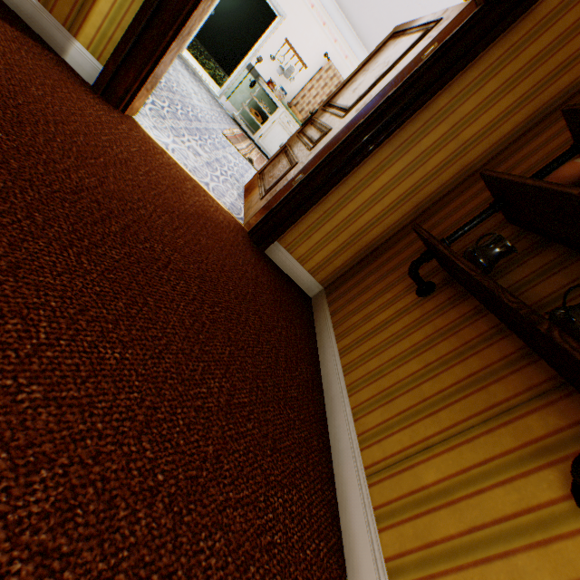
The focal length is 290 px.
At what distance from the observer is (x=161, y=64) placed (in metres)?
2.06

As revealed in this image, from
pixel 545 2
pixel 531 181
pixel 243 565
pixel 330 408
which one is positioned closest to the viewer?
pixel 243 565

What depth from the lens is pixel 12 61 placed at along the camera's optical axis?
150 cm

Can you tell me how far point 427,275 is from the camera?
189 cm

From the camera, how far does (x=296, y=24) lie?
6.50 meters

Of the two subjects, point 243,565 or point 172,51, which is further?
point 172,51

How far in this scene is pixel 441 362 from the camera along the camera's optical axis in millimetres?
1405

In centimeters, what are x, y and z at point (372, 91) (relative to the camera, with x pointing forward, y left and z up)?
(230, -65, 158)

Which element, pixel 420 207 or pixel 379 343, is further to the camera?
pixel 420 207

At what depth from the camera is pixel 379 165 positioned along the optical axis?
231 cm

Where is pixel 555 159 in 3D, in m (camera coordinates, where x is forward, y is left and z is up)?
(1.46, -1.33, 0.65)

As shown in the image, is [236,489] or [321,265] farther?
[321,265]

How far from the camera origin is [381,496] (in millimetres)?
1193

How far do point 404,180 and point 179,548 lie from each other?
255 centimetres

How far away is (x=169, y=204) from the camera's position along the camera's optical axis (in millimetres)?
1843

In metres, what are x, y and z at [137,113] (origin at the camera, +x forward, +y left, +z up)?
(2.32, 1.22, 1.41)

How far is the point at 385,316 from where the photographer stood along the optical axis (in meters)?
1.92

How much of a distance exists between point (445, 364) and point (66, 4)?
3109 mm

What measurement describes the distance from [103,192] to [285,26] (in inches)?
296

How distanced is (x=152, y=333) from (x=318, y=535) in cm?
99

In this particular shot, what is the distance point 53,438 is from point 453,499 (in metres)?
1.24

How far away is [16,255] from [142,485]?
0.77 m

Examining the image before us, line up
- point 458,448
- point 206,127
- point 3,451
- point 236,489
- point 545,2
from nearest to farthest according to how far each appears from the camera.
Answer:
point 3,451 → point 236,489 → point 458,448 → point 545,2 → point 206,127
